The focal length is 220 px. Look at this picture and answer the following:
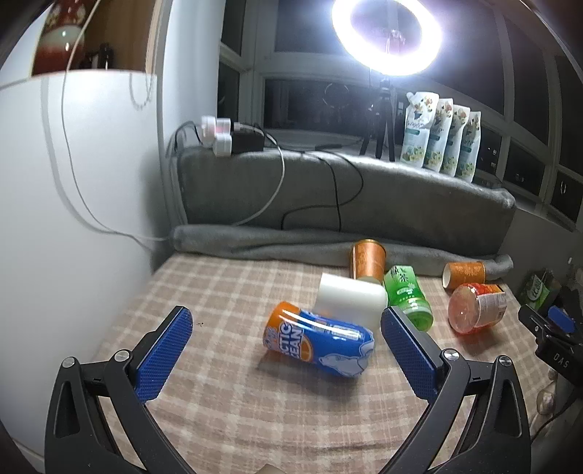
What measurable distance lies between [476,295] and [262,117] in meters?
1.18

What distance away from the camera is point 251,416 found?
7.35 inches

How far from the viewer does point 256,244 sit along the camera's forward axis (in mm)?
435

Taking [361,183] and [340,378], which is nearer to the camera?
[340,378]

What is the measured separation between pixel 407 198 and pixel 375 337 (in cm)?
27.4

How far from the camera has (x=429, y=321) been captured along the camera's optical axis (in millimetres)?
250

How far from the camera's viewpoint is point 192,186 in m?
0.44

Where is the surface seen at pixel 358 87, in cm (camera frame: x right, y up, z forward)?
(36.7, 79.9, 91.6)

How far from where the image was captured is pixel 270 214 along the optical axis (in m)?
0.45

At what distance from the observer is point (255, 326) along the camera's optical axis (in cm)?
30.3

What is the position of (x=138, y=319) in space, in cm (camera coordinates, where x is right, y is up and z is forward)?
(-23.8, -12.3, 28.4)

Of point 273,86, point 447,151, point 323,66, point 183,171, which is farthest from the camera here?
point 273,86

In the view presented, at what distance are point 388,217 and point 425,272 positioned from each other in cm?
14.4

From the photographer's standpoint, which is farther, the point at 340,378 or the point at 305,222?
the point at 305,222

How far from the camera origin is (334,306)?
270 millimetres

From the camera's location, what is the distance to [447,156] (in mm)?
496

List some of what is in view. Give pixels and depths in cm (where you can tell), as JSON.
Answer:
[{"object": "checked cloth", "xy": [226, 401], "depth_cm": 19.9}, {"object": "white cup", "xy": [349, 298], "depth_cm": 27.0}, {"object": "grey cushion", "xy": [364, 193], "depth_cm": 40.4}, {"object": "tripod", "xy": [385, 104], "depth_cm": 40.0}, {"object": "green cup", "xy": [407, 295], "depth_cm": 28.1}, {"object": "white wall panel", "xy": [73, 218]}]

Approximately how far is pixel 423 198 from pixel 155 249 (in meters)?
0.59
